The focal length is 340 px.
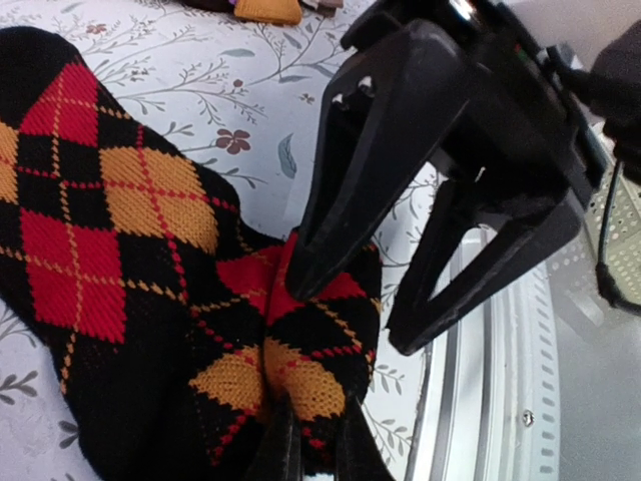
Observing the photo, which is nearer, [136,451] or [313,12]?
[136,451]

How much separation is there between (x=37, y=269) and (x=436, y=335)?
5.02 inches

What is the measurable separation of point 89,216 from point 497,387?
198mm

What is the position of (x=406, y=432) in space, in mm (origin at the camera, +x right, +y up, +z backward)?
(36, -79, -119)

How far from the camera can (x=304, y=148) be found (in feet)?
0.572

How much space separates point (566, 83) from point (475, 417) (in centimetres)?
14.6

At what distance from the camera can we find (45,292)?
0.078 m

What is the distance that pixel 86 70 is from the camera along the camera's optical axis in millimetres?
107

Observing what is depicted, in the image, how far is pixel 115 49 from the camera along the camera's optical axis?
14.9 centimetres

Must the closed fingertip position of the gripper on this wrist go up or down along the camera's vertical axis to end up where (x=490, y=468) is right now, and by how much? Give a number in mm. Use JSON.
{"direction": "down", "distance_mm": 61}

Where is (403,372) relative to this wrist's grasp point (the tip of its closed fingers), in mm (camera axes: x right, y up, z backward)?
(36, -6, -40)

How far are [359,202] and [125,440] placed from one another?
0.282ft

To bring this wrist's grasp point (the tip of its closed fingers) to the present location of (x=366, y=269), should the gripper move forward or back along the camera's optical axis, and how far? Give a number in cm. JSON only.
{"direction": "forward", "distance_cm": 1.8}

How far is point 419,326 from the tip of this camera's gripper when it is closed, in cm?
4.2

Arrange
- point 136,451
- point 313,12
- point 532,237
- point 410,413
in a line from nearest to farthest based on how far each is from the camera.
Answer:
point 136,451 < point 532,237 < point 410,413 < point 313,12

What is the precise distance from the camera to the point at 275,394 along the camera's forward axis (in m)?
0.085

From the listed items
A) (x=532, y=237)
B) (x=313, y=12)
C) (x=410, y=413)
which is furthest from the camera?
(x=313, y=12)

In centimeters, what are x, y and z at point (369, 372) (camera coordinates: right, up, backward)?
(1.5, -3.9, -9.3)

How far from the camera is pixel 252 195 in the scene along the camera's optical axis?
144 millimetres

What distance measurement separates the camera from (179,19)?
18.8 cm

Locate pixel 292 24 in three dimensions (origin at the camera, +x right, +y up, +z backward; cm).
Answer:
(-2.0, 17.7, -25.0)

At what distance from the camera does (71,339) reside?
0.075m

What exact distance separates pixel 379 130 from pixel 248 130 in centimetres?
10.3

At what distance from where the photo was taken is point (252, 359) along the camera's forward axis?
0.301 feet

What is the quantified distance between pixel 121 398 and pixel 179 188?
0.064 meters

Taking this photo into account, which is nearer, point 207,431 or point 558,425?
point 207,431

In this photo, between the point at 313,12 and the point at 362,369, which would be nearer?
the point at 362,369
